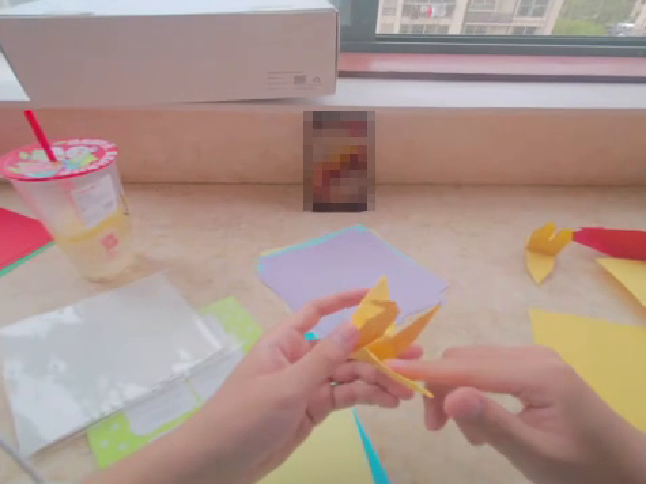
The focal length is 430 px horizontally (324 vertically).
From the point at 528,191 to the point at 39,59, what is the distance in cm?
69.7

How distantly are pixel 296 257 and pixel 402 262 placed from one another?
4.71 inches

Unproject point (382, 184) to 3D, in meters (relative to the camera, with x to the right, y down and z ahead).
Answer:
(0.091, -0.115, 0.642)

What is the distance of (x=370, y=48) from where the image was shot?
2.244 feet

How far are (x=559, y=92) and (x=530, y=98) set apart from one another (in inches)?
2.21

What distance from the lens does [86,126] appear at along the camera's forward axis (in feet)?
1.78

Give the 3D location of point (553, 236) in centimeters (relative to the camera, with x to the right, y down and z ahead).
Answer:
(25.3, -1.1, 47.9)

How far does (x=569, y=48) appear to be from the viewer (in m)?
0.68

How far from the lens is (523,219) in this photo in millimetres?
575

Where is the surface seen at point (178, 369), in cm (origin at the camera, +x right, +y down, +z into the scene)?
(-11.4, 12.9, 37.8)

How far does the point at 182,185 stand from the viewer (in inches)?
24.70

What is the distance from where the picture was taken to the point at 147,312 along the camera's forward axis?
42.4cm

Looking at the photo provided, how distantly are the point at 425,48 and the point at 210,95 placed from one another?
0.42m

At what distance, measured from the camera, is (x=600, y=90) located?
0.57m

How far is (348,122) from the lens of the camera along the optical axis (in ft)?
1.65

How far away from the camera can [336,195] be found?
0.55 m

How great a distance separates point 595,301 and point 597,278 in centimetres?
4.2
